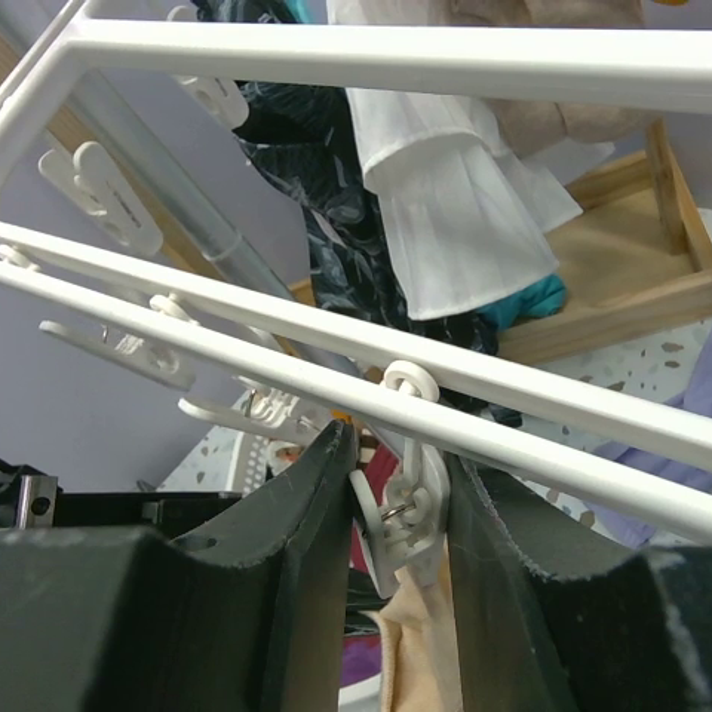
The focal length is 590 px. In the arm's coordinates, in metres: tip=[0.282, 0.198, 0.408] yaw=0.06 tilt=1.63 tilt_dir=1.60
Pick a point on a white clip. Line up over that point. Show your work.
White clip: pixel (404, 534)
Where the gripper would land: (399, 435)
Error right in the picture ≈ 0.001 m
Error up in the picture ≈ -0.028 m
Picture right, in the arm's axes = (cos(yaw), sin(yaw)) = (cos(0.06), sin(0.06)) = (0.998, 0.060)
Picture up, in the arm's axes = (-sin(yaw), cos(yaw)) = (-0.060, 0.998)
Move = error right × picture right + error up × picture up = 0.001 × (0.998, 0.060) + (-0.028) × (-0.060, 0.998) = (0.003, -0.028) m
New position = tip + move = (0.282, 0.198) + (0.003, -0.028) = (0.285, 0.170) m
Distance to move = √(0.003² + (-0.028)²) = 0.028 m
Already lined up (within 0.02 m)? 0.028 ≥ 0.02, so no
